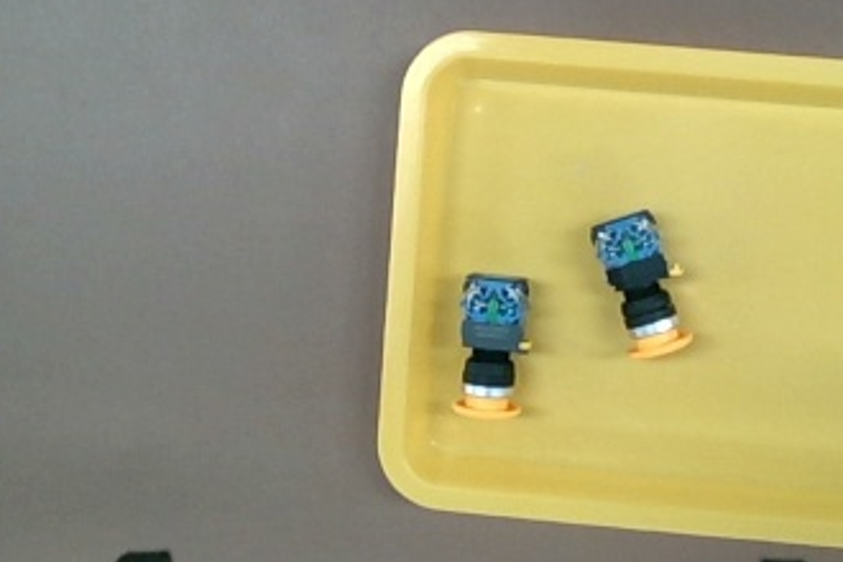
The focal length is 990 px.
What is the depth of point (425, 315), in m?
0.562
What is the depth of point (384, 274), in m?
0.574
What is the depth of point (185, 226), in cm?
57.8
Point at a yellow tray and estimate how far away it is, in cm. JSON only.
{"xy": [834, 200], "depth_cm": 55.6}
